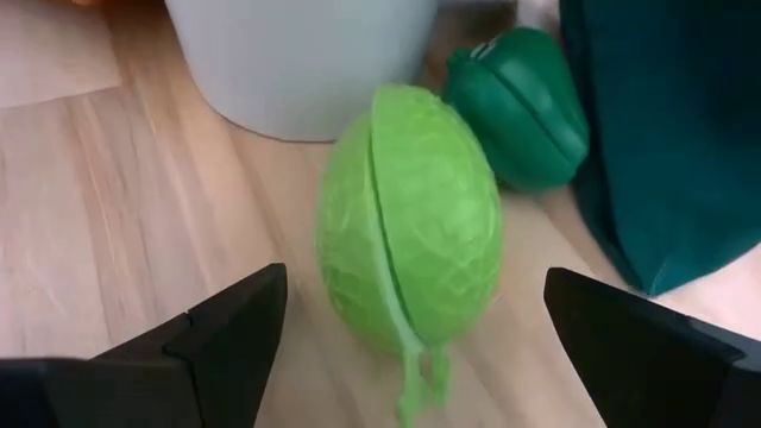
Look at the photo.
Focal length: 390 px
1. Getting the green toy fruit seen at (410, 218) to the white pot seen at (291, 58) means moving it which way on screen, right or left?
Left
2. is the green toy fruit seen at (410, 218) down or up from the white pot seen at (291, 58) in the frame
Down
